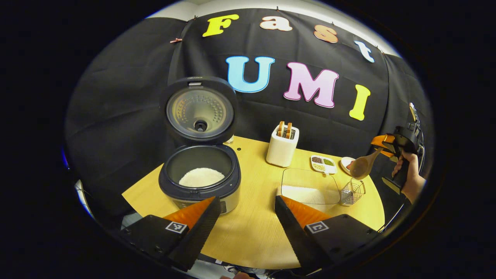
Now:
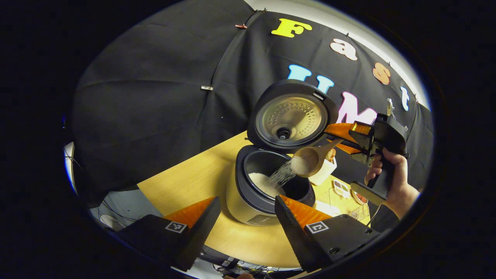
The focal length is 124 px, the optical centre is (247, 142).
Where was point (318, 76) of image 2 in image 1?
[256, 58]
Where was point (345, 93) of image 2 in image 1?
[290, 64]
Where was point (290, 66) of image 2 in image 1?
[227, 60]
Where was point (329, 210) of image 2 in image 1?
[302, 193]
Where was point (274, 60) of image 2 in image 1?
[212, 60]
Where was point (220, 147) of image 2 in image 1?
hidden
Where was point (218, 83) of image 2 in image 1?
hidden
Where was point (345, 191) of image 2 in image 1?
[329, 165]
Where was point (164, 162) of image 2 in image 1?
hidden
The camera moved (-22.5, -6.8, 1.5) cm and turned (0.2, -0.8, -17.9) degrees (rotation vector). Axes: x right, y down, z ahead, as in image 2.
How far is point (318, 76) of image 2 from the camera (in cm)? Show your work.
Match in image 1: (256, 58)
Lens distortion: too large to triangulate
Depth by eye ~ 62.6 cm
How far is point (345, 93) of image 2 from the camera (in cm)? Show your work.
Match in image 1: (290, 64)
Lens distortion: too large to triangulate
Depth by eye ~ 58.3 cm
